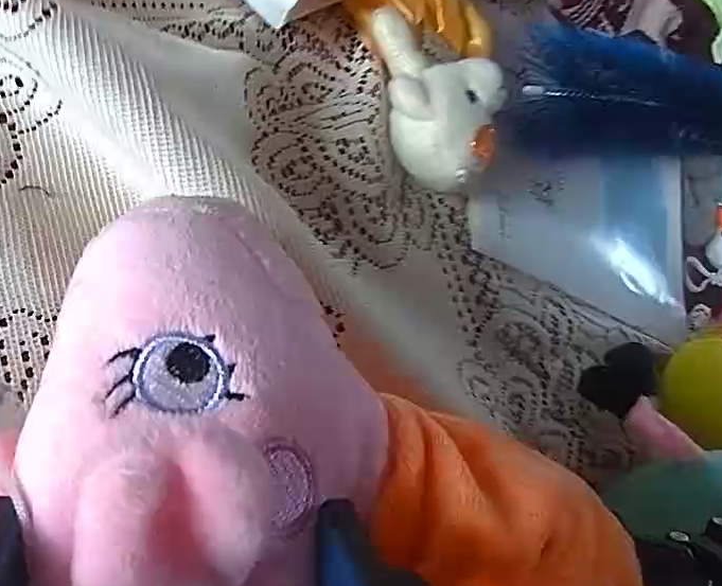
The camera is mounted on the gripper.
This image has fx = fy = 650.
Q: From the camera's point of view, is the surface at (47, 200) more than 20 cm away? Reply YES or NO.
A: NO.
Q: If I'm looking through this camera, how far away is the surface at (75, 390) (centimetres)?
A: Approx. 10.7 cm.
Q: Let me know whether the surface at (400, 243) is farther from the camera than 31 cm. Reply YES or NO.
A: NO.
Q: how far apart the surface at (320, 41) and the surface at (47, 200)
In centimetres, please.
A: Approx. 13.7 cm.
Q: Checking: how far is the surface at (320, 41) from my camera right now (centimetres)?
A: Approx. 25.6 cm.
